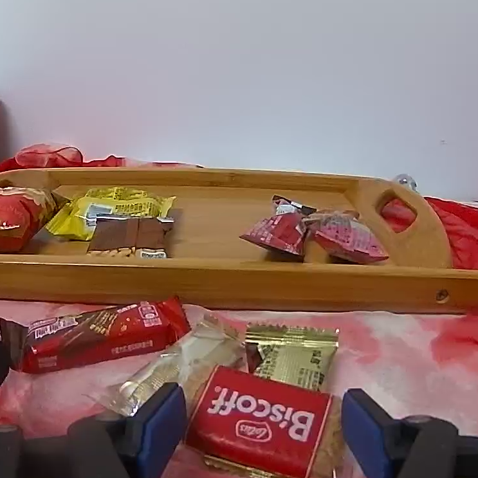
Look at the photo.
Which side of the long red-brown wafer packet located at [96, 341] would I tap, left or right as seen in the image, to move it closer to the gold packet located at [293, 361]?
Left.
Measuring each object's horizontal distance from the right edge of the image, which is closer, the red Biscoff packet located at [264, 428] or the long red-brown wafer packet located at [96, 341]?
The red Biscoff packet.
